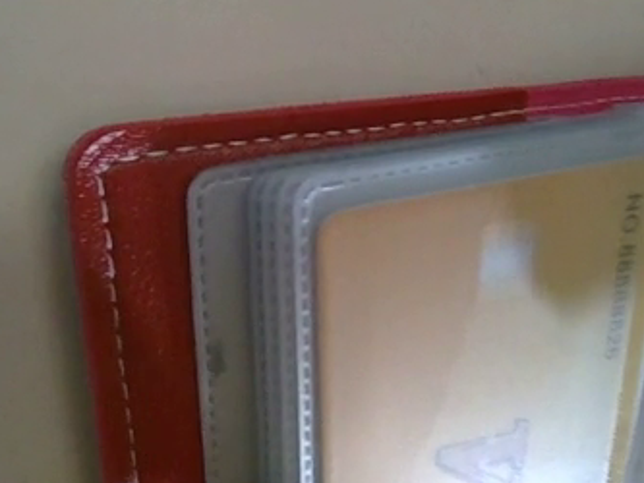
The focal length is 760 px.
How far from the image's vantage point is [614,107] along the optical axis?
10.7 cm

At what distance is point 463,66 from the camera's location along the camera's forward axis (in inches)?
3.83

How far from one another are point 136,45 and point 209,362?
3.5 cm

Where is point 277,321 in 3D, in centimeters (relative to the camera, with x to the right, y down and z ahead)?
(-0.5, 0.9, 8.3)

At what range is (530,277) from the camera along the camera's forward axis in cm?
9.9

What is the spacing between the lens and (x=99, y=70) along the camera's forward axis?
0.250 feet

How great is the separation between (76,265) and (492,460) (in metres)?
0.06

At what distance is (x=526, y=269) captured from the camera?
9.8 centimetres

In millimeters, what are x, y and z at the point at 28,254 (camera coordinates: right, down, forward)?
(-31, 1, 78)

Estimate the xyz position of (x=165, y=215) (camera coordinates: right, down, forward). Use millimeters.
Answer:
(-16, -3, 79)

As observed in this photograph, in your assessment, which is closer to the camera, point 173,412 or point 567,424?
point 173,412

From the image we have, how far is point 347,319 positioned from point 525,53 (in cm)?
4.4

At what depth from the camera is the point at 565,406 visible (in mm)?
110

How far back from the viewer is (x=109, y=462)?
3.34 inches

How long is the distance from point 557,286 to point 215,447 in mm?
50

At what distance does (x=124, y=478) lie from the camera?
0.283 ft

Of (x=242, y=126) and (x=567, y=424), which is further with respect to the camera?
(x=567, y=424)

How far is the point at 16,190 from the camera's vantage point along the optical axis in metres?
0.08

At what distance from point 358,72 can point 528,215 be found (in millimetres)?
28

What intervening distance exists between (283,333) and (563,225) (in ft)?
0.13
